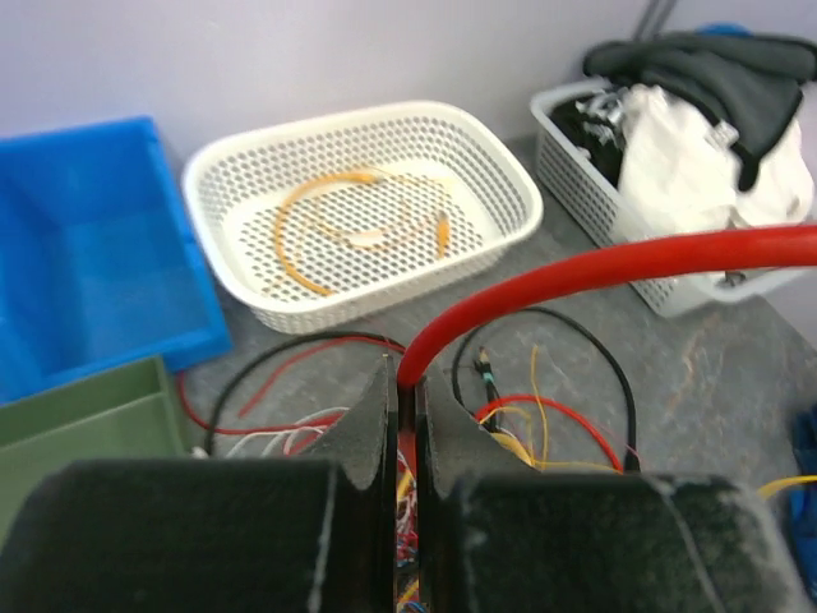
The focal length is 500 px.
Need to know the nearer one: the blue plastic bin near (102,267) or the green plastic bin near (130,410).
the green plastic bin

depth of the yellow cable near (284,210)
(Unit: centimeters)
approx. 58.9 cm

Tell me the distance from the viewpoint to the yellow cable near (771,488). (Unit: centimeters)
approx. 49.7 cm

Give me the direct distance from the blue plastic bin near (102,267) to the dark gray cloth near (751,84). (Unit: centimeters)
approx. 72.6 cm

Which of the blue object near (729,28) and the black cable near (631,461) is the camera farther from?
the blue object

